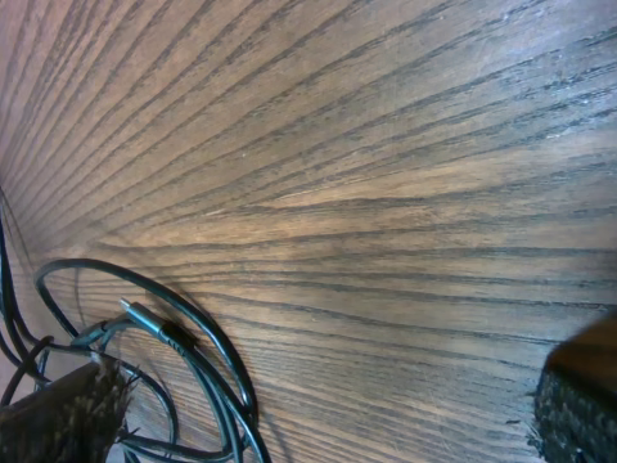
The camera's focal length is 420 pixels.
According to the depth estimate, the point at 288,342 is 15.2 cm from the camera.
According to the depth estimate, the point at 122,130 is 17.6 cm from the camera.
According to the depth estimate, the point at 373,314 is 12.0 cm from the camera.
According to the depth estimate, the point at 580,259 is 7.9 cm from the camera.
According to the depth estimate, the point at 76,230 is 24.7 cm from the camera.
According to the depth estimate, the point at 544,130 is 7.6 cm from the camera.
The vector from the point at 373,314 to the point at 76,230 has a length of 19.8 cm.
